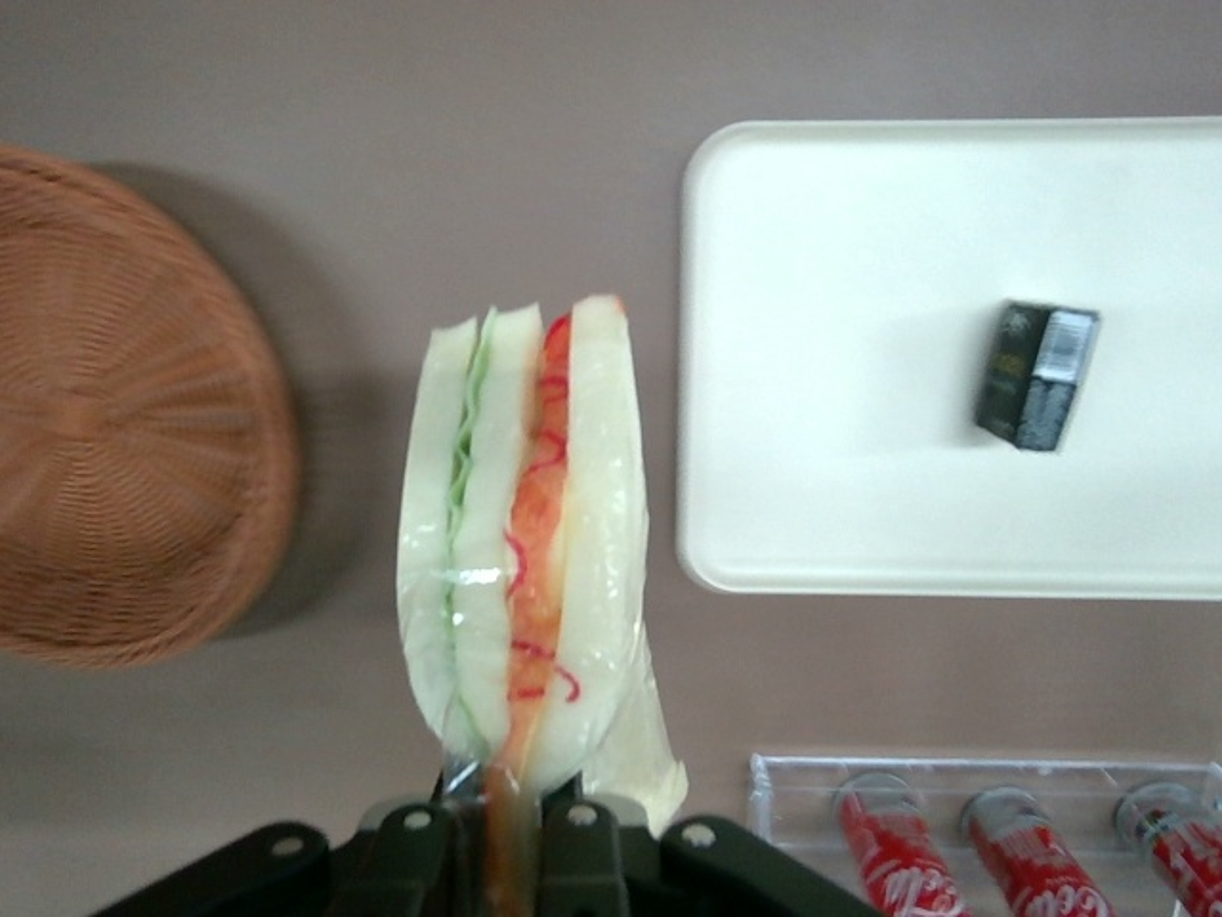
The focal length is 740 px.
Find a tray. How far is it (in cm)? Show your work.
Pixel: (841, 344)
Endpoints: (948, 123), (948, 595)
Apparent size = 595 − 123 = 472 px
Actual size ≈ 26.8 cm
Distance = focal length × actual size ÷ apparent size = 740 × 26.8 ÷ 472 = 42.0 cm
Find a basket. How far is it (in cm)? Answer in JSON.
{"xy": [136, 411], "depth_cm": 43.4}
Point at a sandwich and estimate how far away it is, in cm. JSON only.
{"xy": [526, 554], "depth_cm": 13.1}
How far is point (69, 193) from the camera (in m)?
0.361
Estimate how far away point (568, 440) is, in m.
0.139
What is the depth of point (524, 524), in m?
0.133
